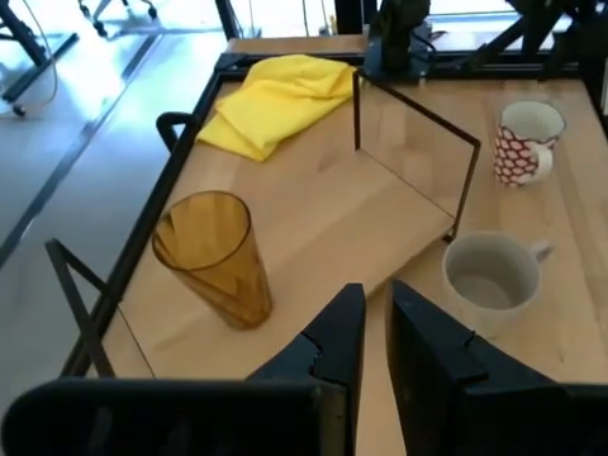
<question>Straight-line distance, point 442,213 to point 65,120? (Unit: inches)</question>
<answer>about 101 inches</answer>
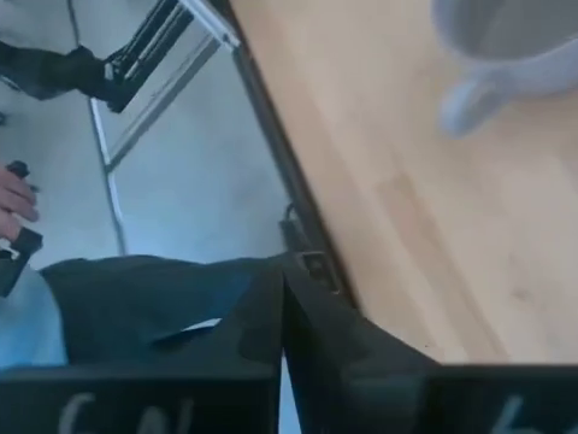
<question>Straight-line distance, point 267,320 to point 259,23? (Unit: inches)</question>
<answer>about 20 inches</answer>
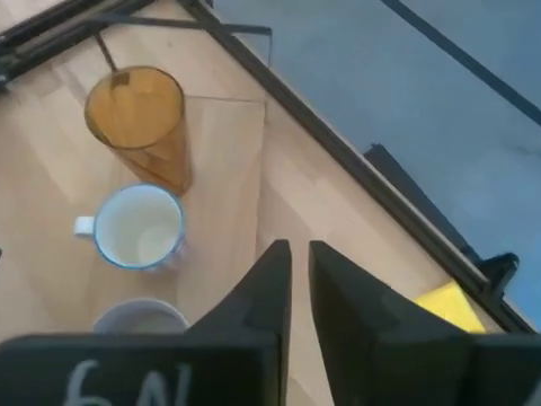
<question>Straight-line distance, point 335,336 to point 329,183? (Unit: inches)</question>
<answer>about 18 inches</answer>
